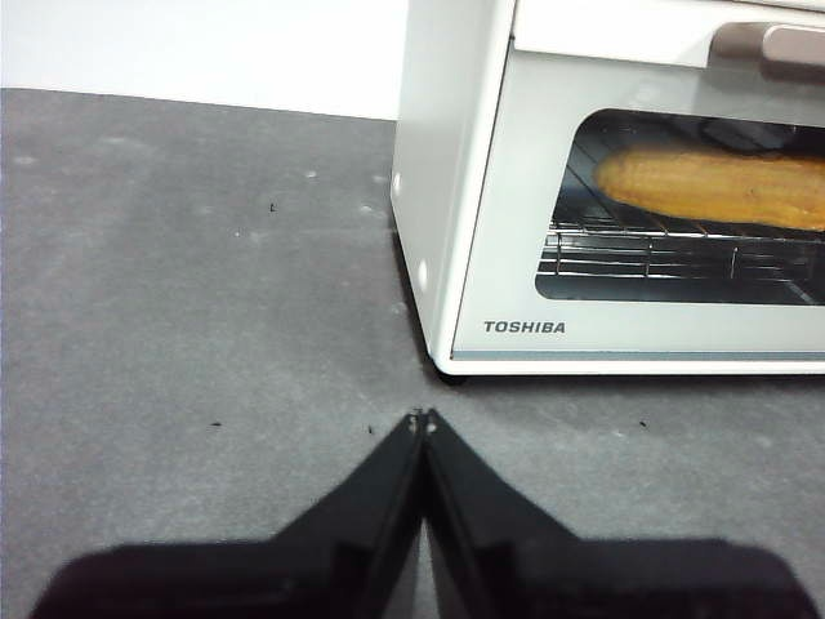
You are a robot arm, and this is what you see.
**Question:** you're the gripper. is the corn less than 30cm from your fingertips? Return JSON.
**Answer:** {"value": true}

